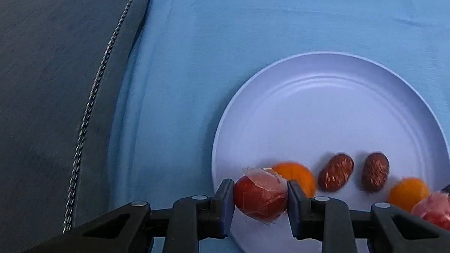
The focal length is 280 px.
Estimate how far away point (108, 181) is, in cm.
20.0
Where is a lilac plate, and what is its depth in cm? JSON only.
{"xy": [310, 107], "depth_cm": 23.6}
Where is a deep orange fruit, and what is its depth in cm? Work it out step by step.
Position in the image: (293, 171)
Opposite edges: (281, 162), (315, 189)
Size in the image = √((315 − 281)² + (189 − 162)²) = 43 px
Actual size ≈ 3.1 cm
Distance from the camera = focal length × actual size / size in the image = 280 × 3.1 / 43 = 20.2 cm
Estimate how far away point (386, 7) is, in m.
0.314
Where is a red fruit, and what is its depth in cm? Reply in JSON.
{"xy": [441, 210], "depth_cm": 13.3}
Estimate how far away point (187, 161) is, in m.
0.216
